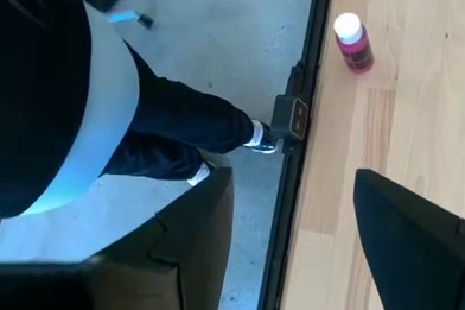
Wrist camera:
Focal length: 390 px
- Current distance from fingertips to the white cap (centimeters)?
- 31.8 centimetres.
